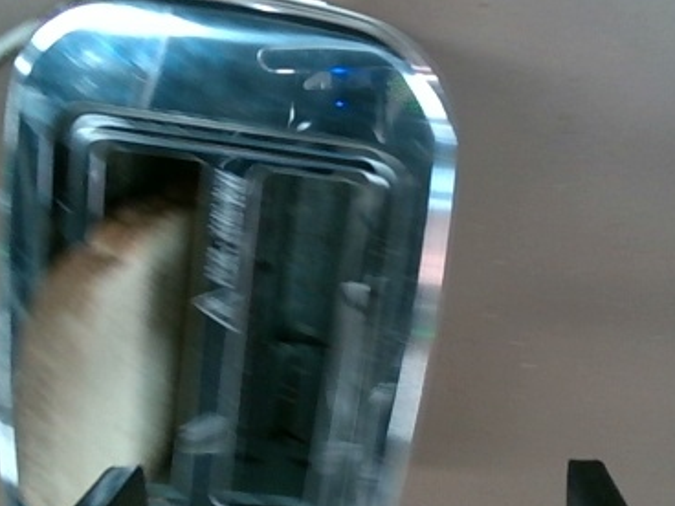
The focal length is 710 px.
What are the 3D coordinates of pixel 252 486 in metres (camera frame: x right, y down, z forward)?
(-0.033, 0.092, 0.292)

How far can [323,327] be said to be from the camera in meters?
0.270

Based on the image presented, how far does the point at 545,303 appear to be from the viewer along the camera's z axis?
451mm

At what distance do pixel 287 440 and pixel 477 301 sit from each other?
0.661ft

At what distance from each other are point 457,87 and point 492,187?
65mm

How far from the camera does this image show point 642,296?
0.447 metres

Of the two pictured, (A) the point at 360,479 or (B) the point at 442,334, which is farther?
(B) the point at 442,334

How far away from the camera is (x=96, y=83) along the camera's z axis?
0.233 m

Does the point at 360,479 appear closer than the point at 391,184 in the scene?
No

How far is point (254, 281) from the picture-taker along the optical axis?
0.260m

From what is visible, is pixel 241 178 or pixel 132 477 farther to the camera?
pixel 241 178

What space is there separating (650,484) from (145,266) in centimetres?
40.9

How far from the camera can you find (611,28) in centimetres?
39.4

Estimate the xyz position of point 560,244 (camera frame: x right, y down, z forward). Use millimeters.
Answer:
(140, -5, 438)

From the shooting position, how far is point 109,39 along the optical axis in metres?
0.229

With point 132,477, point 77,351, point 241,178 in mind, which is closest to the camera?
point 132,477

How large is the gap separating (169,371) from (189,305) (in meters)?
0.029

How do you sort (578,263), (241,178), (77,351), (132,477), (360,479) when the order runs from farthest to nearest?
(578,263) → (360,479) → (241,178) → (77,351) → (132,477)

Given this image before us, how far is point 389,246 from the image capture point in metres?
0.250

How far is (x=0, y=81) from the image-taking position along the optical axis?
416mm

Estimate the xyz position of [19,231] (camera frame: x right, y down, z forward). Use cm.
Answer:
(-10.8, -0.8, 25.3)

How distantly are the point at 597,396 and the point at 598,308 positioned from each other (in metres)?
0.064

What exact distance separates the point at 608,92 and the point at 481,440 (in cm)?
24.5
